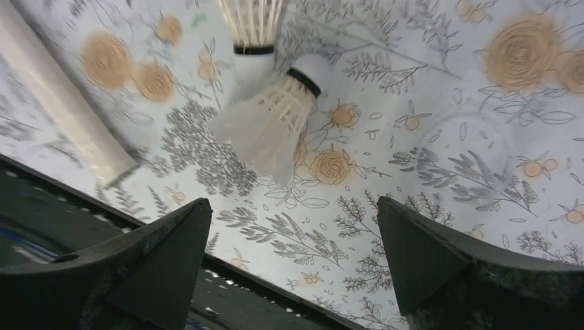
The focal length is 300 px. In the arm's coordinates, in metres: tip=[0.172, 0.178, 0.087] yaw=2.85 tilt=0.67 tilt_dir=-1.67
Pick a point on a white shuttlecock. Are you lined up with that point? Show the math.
White shuttlecock: at (262, 122)
Spot straight below the gripper: (309, 170)
Gap right in the picture ≈ -0.023 m
Gap up in the picture ≈ 0.039 m
Picture right, in the arm's axes = (cos(yaw), sin(yaw)) = (cos(2.85), sin(2.85)) = (-0.958, 0.287)
Picture up, in the arm's axes = (-sin(yaw), cos(yaw)) = (-0.287, -0.958)
Move = gap right × picture right + gap up × picture up = -0.023 × (-0.958, 0.287) + 0.039 × (-0.287, -0.958) = (0.011, -0.044) m
Goal = tip + move = (0.172, 0.178) + (0.011, -0.044) = (0.183, 0.134) m
Length of the move = √(0.011² + (-0.044)²) = 0.045 m
Lined up (within 0.02 m)? 0.045 ≥ 0.02, so no
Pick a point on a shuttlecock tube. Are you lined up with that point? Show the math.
Shuttlecock tube: at (25, 53)
Spot straight below the gripper: (309, 170)
Gap right in the picture ≈ -0.198 m
Gap up in the picture ≈ 0.086 m
Picture right, in the arm's axes = (cos(yaw), sin(yaw)) = (cos(2.85), sin(2.85)) = (-0.958, 0.287)
Picture up, in the arm's axes = (-sin(yaw), cos(yaw)) = (-0.287, -0.958)
Move = gap right × picture right + gap up × picture up = -0.198 × (-0.958, 0.287) + 0.086 × (-0.287, -0.958) = (0.165, -0.139) m
Goal = tip + move = (0.172, 0.178) + (0.165, -0.139) = (0.337, 0.039) m
Length of the move = √(0.165² + (-0.139)²) = 0.216 m
Lined up (within 0.02 m)? 0.216 ≥ 0.02, so no
